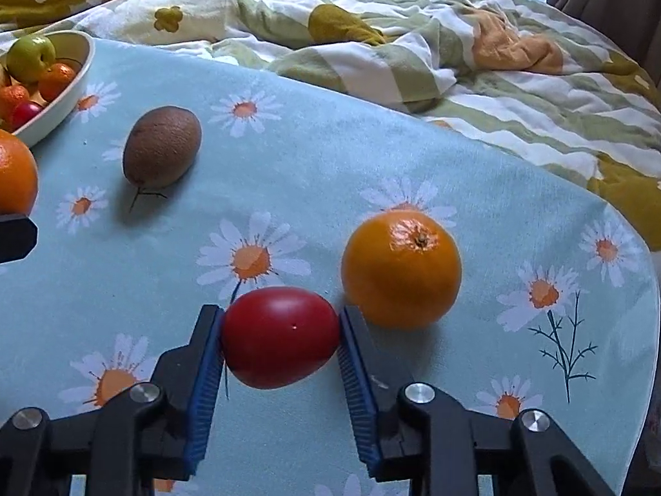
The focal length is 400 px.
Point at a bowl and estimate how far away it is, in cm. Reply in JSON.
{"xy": [74, 47], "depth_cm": 35.1}
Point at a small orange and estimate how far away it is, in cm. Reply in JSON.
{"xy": [400, 262], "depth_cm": 16.4}
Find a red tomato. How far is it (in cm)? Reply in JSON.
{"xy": [278, 335], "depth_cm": 10.5}
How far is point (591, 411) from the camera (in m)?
0.148
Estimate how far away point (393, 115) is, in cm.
28.7
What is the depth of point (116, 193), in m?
0.258
